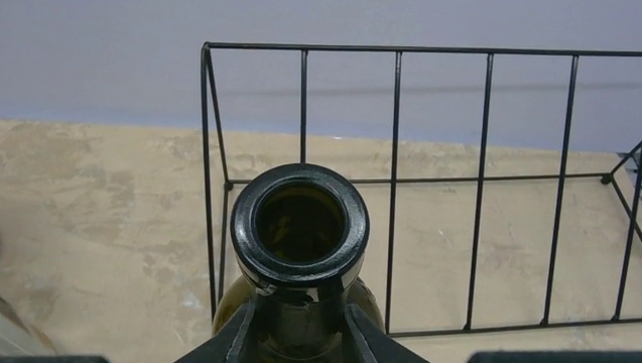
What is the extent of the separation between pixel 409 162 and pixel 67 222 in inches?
16.75

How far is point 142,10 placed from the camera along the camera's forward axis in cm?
46.6

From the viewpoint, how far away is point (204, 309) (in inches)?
17.49

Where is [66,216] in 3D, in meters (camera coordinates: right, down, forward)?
(-0.293, 0.040, 0.489)

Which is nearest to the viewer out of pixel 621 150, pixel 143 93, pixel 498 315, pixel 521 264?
pixel 498 315

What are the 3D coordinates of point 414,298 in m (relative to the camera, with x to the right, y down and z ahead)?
(0.102, 0.129, 0.476)

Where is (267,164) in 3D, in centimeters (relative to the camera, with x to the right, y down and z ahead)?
(-6.9, -2.1, 56.3)

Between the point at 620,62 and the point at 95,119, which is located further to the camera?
the point at 95,119

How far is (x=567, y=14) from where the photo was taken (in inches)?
18.70

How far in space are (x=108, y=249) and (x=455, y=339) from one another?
1.269 feet

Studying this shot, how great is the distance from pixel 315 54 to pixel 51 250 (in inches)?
14.43

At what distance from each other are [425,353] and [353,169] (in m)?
0.24

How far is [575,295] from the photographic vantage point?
49.9 cm

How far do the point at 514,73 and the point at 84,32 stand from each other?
499 millimetres

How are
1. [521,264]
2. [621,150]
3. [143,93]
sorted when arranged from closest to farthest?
[521,264]
[143,93]
[621,150]

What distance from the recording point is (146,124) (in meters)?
0.58

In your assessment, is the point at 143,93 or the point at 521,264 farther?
the point at 143,93

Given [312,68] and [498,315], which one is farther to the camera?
[312,68]

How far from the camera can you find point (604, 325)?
1.579ft

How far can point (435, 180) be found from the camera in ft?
1.88

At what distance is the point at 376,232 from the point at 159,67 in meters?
0.33

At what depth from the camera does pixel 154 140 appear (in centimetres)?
56.6

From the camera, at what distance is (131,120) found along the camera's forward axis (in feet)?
1.91
